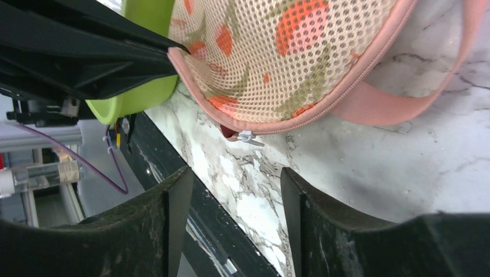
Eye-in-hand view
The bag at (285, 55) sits 7 centimeters from the gripper's fingertips.
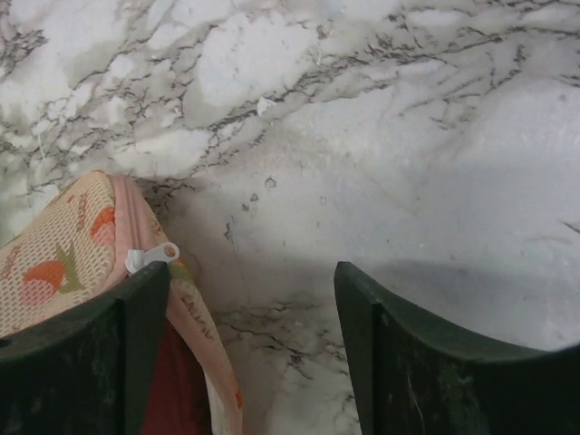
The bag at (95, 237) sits 7 centimeters from the gripper's fingertips.
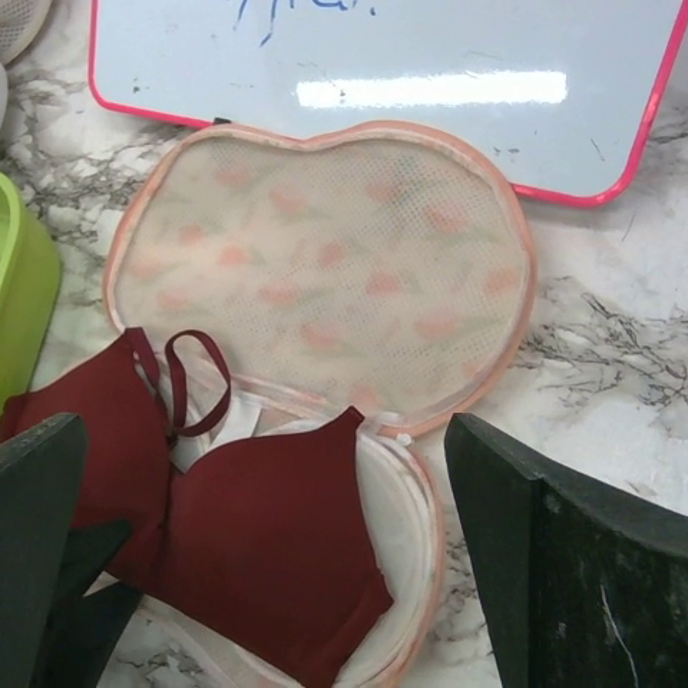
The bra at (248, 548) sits 23 centimeters from the gripper's fingertips.
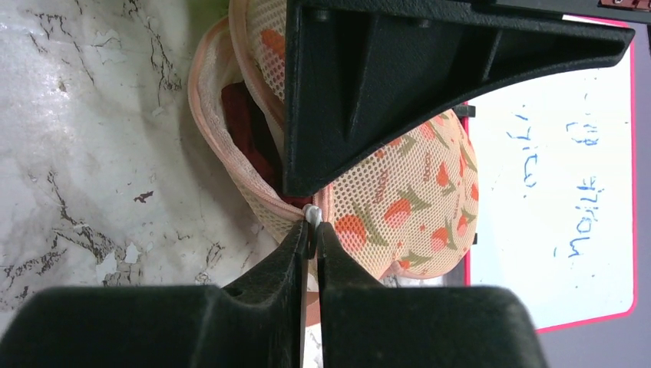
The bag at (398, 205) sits 8 centimeters from the gripper's fingertips.
